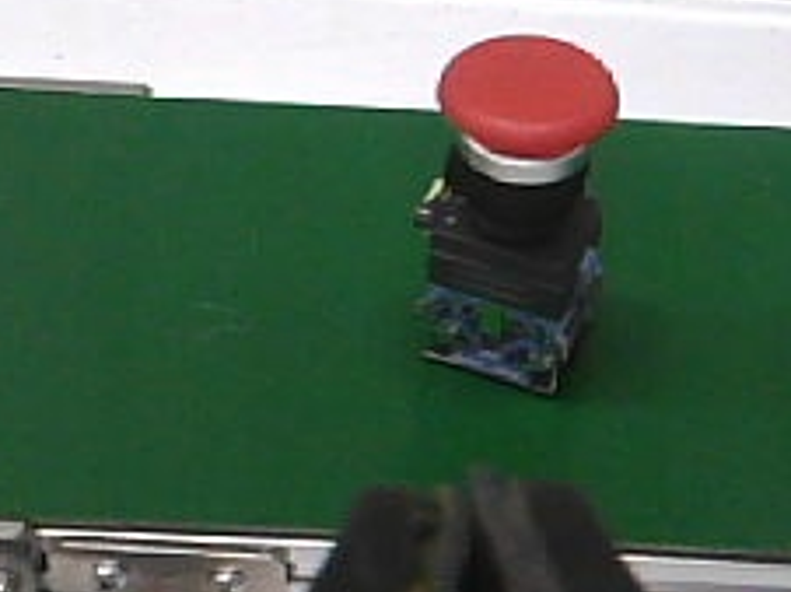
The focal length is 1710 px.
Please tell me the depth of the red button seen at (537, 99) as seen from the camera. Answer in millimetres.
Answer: 355mm.
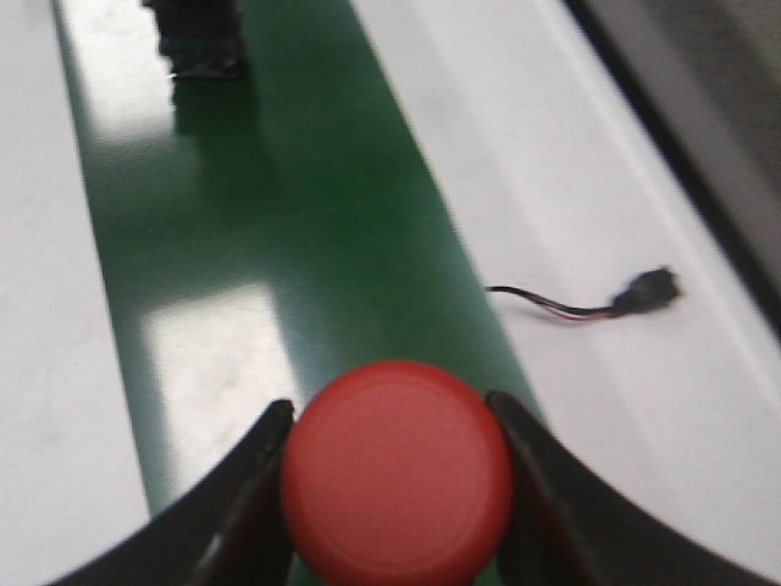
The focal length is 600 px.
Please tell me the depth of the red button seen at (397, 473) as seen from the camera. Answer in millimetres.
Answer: 88mm.
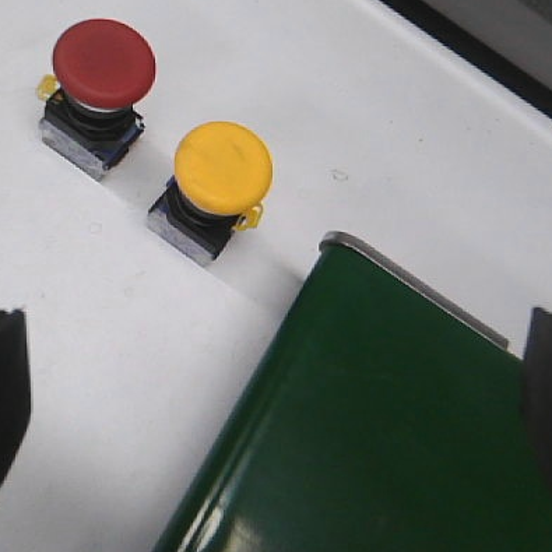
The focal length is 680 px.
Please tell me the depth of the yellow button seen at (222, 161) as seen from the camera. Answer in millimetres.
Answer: 261mm.
